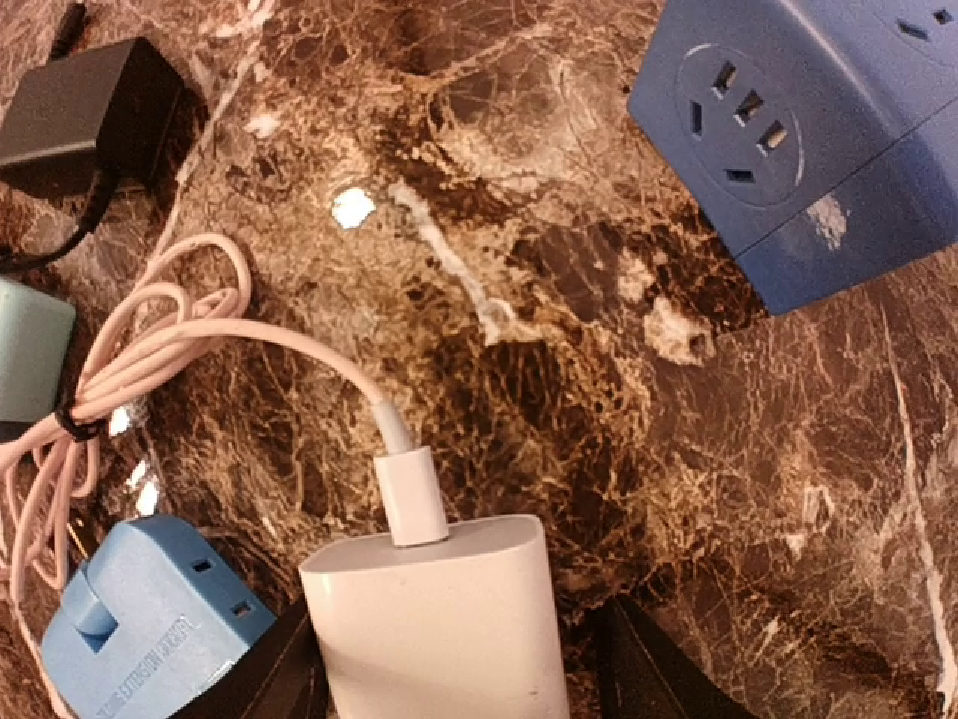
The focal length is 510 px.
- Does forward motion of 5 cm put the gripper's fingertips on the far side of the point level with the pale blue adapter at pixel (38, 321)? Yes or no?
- yes
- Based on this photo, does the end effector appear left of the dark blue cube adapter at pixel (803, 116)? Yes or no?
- yes
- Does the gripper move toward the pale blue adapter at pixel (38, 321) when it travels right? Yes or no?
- no
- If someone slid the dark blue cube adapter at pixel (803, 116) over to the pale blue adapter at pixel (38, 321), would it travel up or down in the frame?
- down
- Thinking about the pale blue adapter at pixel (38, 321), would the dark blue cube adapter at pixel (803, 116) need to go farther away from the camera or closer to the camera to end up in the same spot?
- farther
